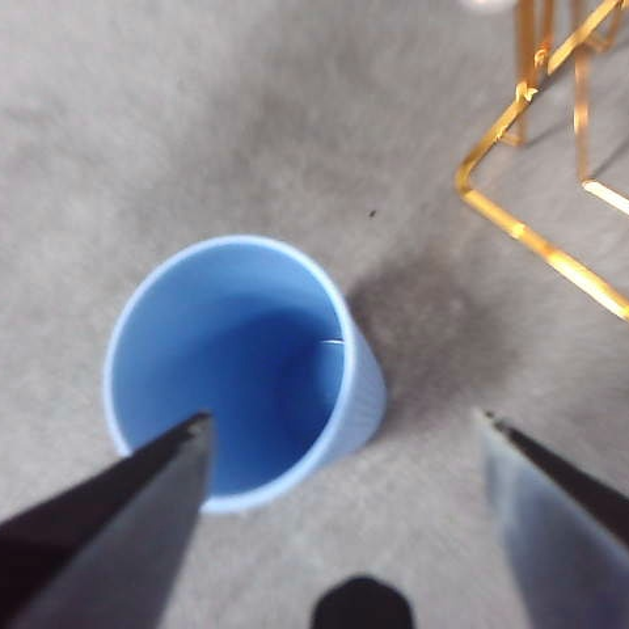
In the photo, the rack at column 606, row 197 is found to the right of the gripper.
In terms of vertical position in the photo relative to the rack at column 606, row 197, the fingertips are further down.
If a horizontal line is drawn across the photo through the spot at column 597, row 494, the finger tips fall above it.
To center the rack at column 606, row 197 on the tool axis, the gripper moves 4.4 in to the right and 1.0 in up.
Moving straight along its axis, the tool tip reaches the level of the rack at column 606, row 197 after 5.9 in.
